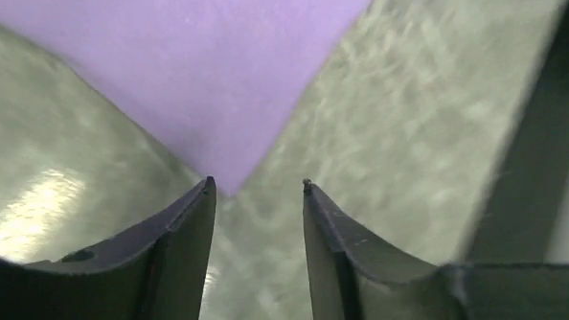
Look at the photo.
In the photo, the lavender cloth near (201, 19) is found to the left of the gripper.
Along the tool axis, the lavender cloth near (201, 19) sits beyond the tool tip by 0.170 meters.
